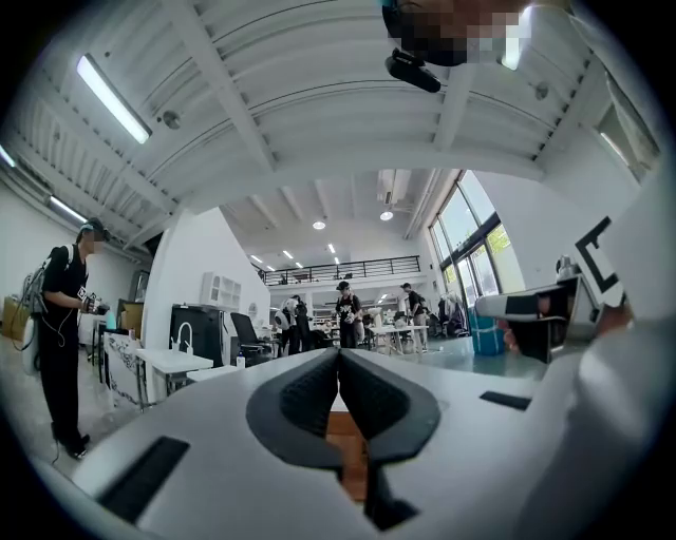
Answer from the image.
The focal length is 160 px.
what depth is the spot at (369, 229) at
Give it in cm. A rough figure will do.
673

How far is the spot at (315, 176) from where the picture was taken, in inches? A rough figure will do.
64

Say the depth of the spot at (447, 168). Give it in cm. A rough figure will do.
148

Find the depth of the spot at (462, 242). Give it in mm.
4266

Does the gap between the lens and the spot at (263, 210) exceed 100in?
Yes

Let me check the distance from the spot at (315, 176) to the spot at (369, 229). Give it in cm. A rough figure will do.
540

